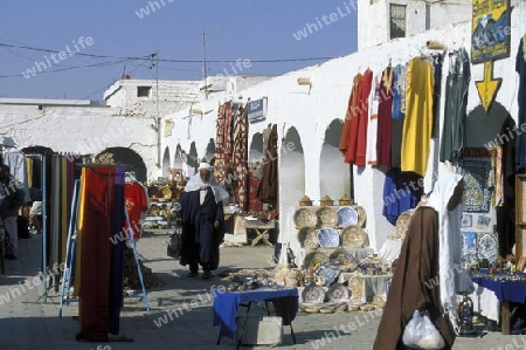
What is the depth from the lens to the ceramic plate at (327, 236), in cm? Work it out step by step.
Opposite edges: (317, 237), (339, 237)
Actual size parallel to the image plane ≈ 31.6 cm
Size in the image = 339 - 317 = 22 px
Focal length ≈ 840 px
Distance = focal length * actual size / size in the image = 840 * 31.6 / 22 = 1206.5 cm
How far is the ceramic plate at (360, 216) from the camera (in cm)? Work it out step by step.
Opposite edges: (359, 205), (363, 227)
Actual size parallel to the image plane ≈ 32.6 cm
Size in the image = sqrt((363 - 359)^2 + (227 - 205)^2) = 22 px
Distance = focal length * actual size / size in the image = 840 * 32.6 / 22 = 1244.7 cm
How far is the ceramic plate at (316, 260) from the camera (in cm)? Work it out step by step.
Opposite edges: (302, 263), (327, 256)
Actual size parallel to the image plane ≈ 35.6 cm
Size in the image = sqrt((327 - 302)^2 + (263 - 256)^2) = 26 px
Distance = focal length * actual size / size in the image = 840 * 35.6 / 26 = 1150.2 cm
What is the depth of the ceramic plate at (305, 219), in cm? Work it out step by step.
Opposite edges: (293, 218), (317, 218)
Actual size parallel to the image plane ≈ 34.2 cm
Size in the image = 317 - 293 = 24 px
Distance = focal length * actual size / size in the image = 840 * 34.2 / 24 = 1197.0 cm
